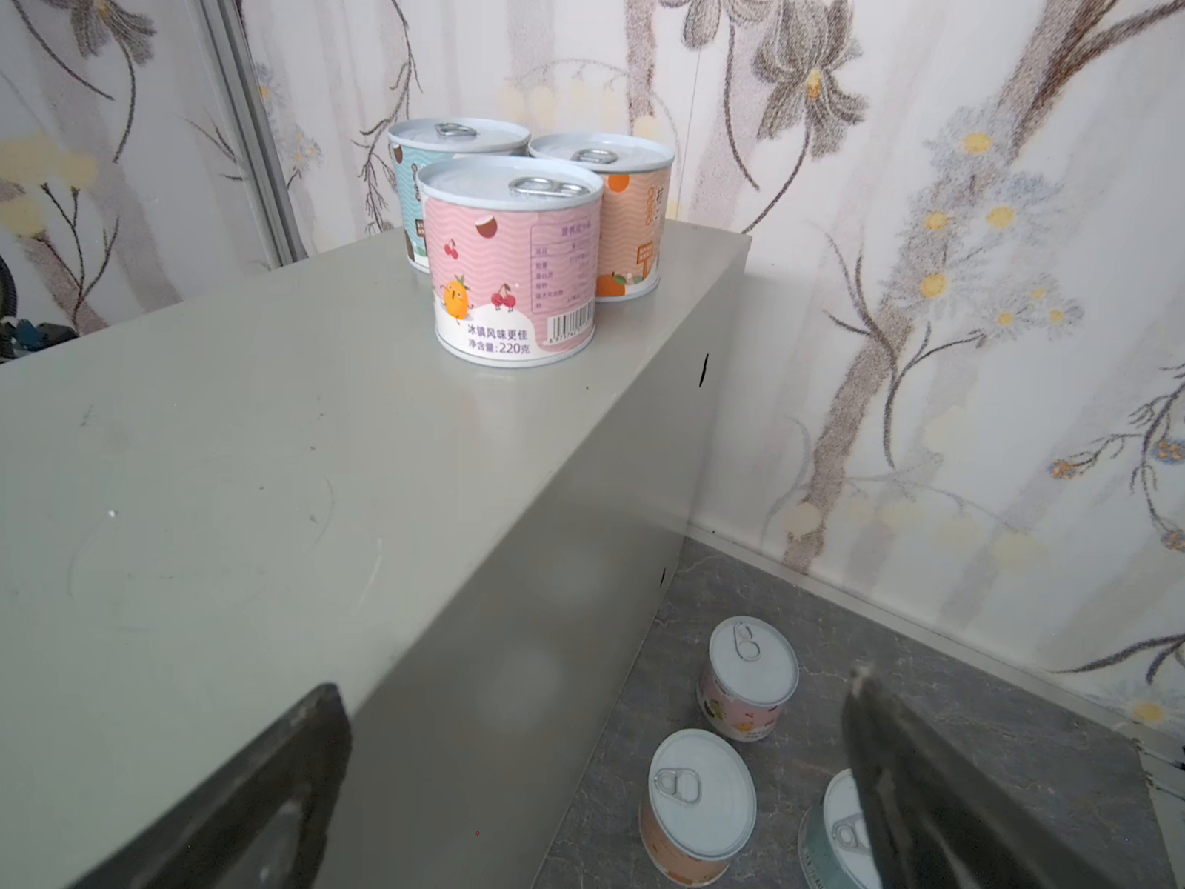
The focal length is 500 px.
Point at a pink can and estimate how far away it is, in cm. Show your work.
Pixel: (750, 668)
Edges: (703, 668), (794, 690)
Apparent size = sqrt((794 - 703)**2 + (690 - 668)**2) = 94 px
Actual size ~ 7.4 cm
Depth = focal length * actual size / apparent size = 500 * 7.4 / 94 = 39.4 cm
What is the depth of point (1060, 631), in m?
0.496
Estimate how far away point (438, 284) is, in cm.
20.7
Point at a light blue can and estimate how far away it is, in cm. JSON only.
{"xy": [424, 140], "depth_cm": 26.1}
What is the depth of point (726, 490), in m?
0.611
